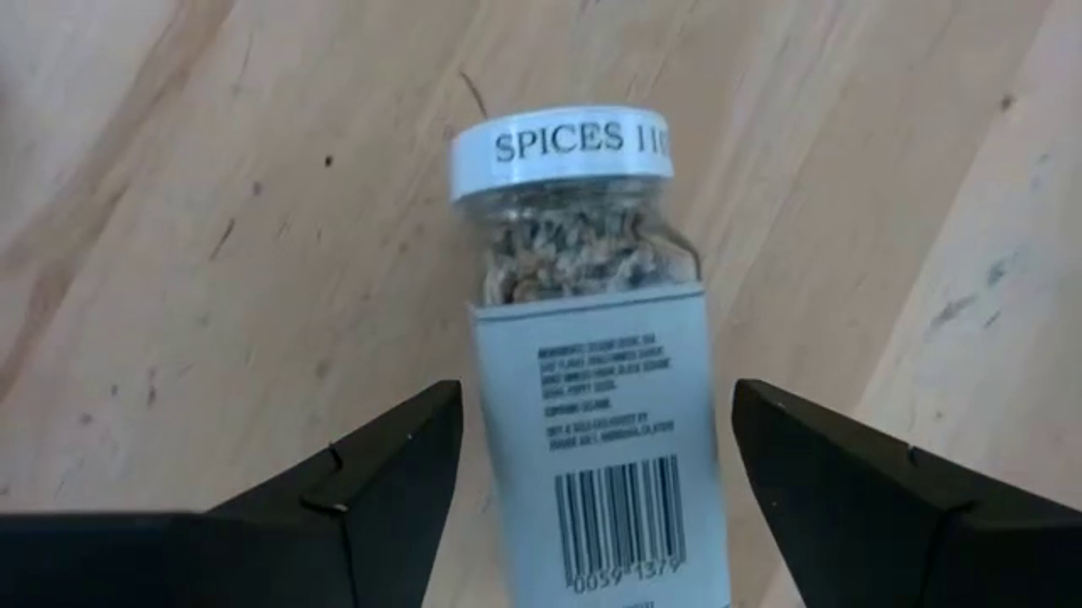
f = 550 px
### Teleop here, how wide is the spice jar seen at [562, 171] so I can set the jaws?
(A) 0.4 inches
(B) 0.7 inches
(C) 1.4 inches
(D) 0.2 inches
C

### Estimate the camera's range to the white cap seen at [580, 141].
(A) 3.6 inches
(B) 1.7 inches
A

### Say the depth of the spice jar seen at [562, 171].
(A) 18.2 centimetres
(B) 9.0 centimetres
B

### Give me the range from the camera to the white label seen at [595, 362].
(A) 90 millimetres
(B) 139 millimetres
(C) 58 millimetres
A

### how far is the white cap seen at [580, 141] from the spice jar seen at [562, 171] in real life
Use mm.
6 millimetres

